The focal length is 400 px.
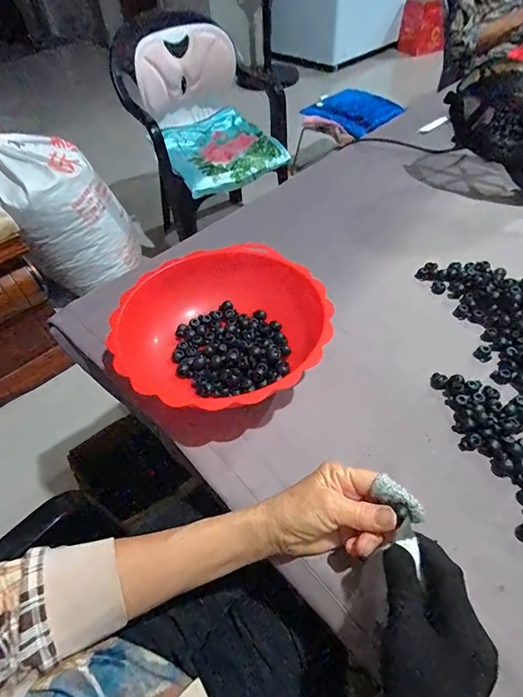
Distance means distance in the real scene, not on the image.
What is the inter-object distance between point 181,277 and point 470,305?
383 mm

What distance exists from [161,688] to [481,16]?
2104mm

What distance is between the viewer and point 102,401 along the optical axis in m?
1.34

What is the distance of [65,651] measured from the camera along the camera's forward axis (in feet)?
0.97

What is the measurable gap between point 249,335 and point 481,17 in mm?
1781

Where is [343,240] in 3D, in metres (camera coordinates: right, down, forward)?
(0.178, -0.233, 0.868)

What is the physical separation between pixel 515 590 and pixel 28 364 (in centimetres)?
119.3

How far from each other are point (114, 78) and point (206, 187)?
17.33 inches

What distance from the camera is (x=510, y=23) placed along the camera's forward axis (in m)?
1.51

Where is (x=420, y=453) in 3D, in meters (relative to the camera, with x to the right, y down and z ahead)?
(0.163, 0.108, 0.412)

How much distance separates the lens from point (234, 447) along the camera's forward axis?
0.43 metres

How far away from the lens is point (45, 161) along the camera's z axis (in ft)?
3.62

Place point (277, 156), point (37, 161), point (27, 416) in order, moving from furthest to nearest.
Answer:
1. point (277, 156)
2. point (27, 416)
3. point (37, 161)

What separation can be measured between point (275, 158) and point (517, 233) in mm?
907

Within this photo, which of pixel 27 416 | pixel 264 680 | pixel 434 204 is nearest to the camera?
pixel 264 680

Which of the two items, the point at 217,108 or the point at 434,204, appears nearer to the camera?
the point at 434,204

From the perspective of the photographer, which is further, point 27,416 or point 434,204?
point 27,416

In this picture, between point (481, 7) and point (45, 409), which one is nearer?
point (45, 409)

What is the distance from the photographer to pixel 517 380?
0.45 meters

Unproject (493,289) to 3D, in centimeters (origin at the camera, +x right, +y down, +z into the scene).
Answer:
(30.8, -7.9, 53.1)

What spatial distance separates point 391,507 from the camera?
1.035 feet

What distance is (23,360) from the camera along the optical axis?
111.5 cm

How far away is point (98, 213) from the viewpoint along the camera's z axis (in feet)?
3.90
